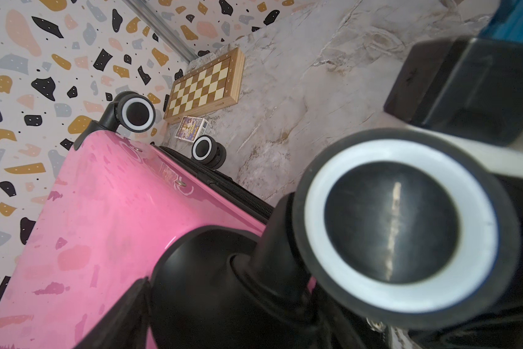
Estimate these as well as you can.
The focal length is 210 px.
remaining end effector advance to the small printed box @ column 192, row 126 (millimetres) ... 423
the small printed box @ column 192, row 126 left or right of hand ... left
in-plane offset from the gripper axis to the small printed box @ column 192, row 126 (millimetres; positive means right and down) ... -93, 50
